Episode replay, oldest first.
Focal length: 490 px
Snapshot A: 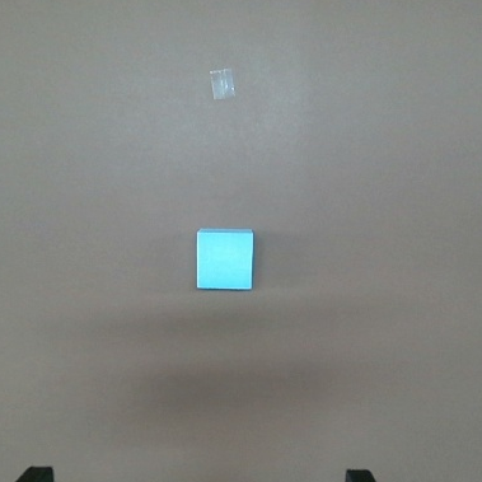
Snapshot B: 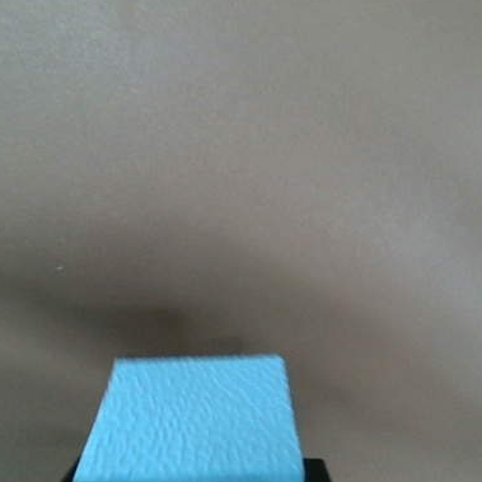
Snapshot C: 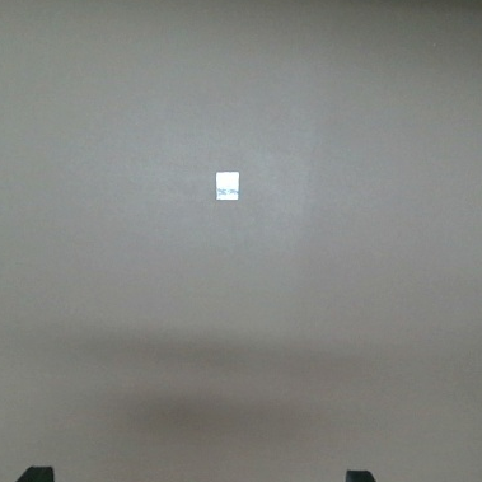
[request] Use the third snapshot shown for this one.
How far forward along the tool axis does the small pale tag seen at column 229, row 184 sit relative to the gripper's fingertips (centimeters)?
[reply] 39.6 centimetres from the fingertips.
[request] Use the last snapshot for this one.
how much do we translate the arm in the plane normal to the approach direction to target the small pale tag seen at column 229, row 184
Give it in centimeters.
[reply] Shift it 0.6 centimetres right and 14.8 centimetres up.
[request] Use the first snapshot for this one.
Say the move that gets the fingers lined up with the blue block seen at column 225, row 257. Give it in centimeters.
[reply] Shift it 0.2 centimetres right and 6.8 centimetres up.
